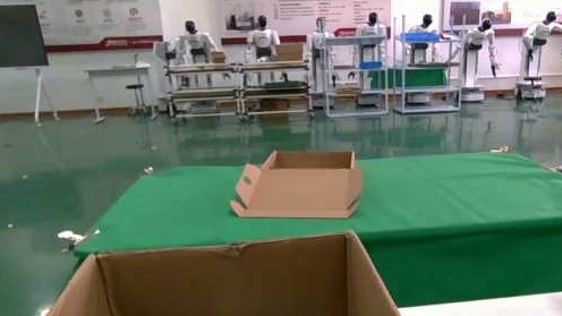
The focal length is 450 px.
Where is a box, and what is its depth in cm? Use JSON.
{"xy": [298, 185], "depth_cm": 114.6}
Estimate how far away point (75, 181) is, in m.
3.879
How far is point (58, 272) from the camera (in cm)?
236.8
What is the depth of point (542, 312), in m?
0.556
